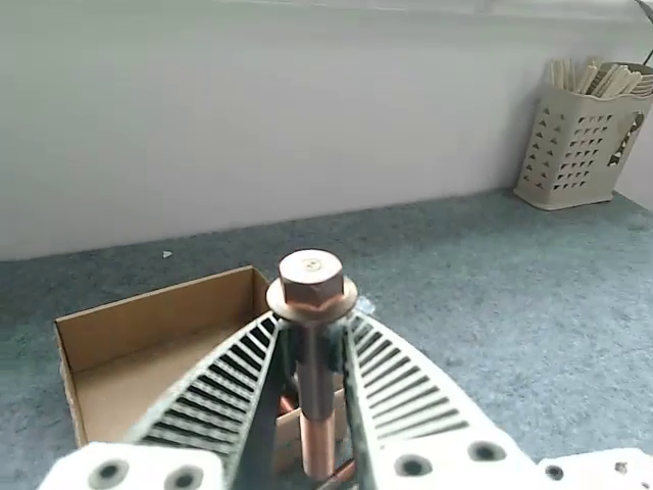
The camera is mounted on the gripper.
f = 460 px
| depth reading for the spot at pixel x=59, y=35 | 15 in |
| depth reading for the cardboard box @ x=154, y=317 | 14 in |
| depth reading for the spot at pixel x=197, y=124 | 18 in |
